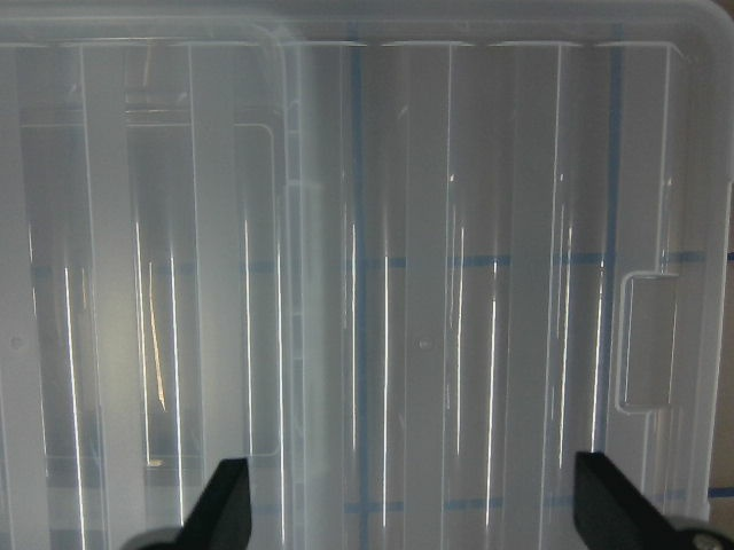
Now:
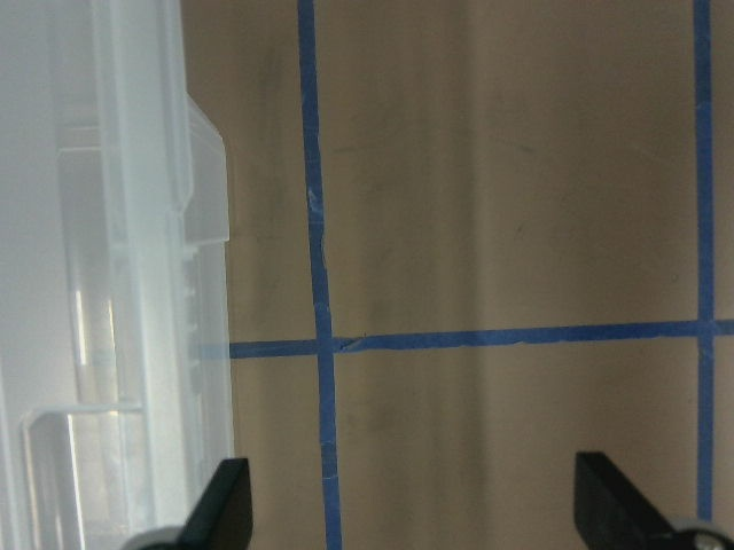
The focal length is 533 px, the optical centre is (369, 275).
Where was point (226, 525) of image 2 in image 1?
on the gripper
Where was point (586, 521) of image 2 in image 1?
on the gripper
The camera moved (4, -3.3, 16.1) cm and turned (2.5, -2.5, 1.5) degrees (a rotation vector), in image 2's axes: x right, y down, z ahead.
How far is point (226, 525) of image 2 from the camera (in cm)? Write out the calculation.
Match in image 1: it moves with the camera, so can't triangulate
Depth: about 12.0 cm
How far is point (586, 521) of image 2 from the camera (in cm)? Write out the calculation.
Match in image 1: it moves with the camera, so can't triangulate
Depth: about 13.7 cm
